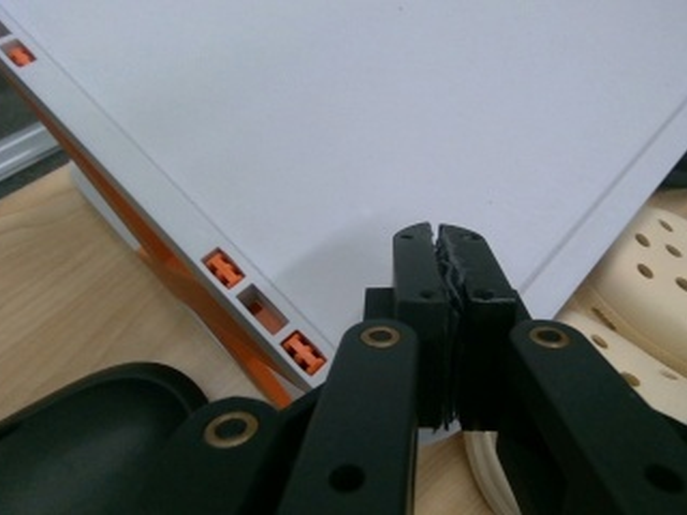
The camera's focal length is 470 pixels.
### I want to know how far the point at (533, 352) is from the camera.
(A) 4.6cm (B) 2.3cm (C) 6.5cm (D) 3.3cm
(C) 6.5cm

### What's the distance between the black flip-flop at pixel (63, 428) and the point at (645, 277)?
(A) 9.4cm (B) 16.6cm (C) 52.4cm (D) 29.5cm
(D) 29.5cm

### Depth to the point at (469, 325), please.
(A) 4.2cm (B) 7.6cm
(B) 7.6cm

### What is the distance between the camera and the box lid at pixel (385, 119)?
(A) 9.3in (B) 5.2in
(B) 5.2in

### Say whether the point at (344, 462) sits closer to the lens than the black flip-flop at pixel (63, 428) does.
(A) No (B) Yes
(B) Yes

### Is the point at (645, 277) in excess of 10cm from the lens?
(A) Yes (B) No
(A) Yes

